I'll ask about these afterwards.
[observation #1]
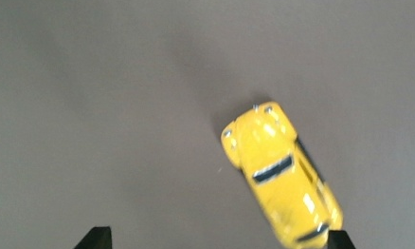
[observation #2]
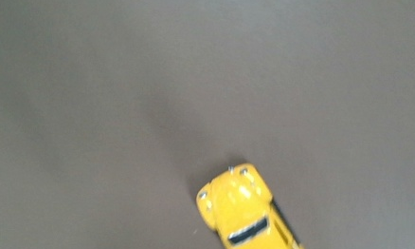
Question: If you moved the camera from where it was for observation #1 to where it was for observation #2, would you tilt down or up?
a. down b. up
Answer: b.

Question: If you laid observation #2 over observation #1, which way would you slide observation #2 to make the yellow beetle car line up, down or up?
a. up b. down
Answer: a.

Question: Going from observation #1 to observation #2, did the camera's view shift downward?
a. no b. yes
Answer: a.

